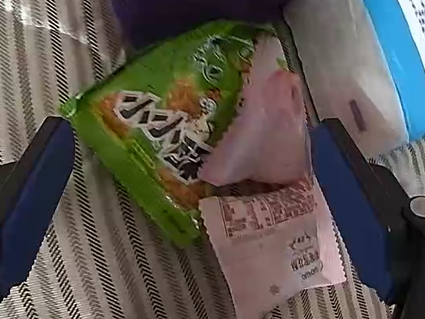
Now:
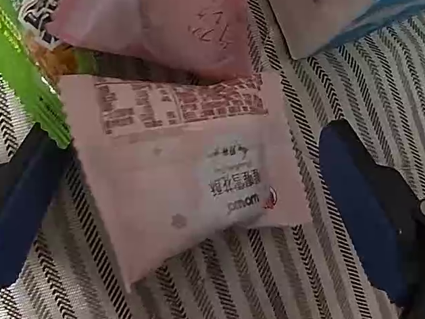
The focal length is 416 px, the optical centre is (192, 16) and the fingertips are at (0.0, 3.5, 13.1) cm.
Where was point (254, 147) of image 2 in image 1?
[315, 235]
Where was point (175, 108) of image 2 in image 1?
[270, 214]
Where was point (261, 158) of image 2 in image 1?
[318, 241]
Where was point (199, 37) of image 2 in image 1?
[286, 165]
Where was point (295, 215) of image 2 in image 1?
[336, 277]
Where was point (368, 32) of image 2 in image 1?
[393, 150]
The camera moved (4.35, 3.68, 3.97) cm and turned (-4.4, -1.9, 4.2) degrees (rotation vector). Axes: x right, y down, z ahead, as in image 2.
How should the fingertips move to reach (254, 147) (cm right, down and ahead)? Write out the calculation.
In image 1: (315, 235)
Lens distortion: too large to triangulate
Depth ≈ 11.3 cm
Right of the camera = (x - centre x) × depth / focal length = (254 - 192) × 11.3 / 416 = 1.7 cm
Down from the camera = (y - centre y) × depth / focal length = (147 - 16) × 11.3 / 416 = 3.6 cm
Offset = (right, down, depth) - fingertips = (1.7, 3.6, 11.3) - (0.0, 3.5, 13.1) = (1.7, 0.1, -1.8) cm
Is that point where the fingertips would close? yes
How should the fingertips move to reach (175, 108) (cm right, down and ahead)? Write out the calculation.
In image 1: (270, 214)
Lens distortion: too large to triangulate
Depth ≈ 10.7 cm
Right of the camera = (x - centre x) × depth / focal length = (175 - 192) × 10.7 / 416 = -0.4 cm
Down from the camera = (y - centre y) × depth / focal length = (108 - 16) × 10.7 / 416 = 2.4 cm
Offset = (right, down, depth) - fingertips = (-0.4, 2.4, 10.7) - (0.0, 3.5, 13.1) = (-0.4, -1.1, -2.4) cm
Is that point where the fingertips would close? maybe
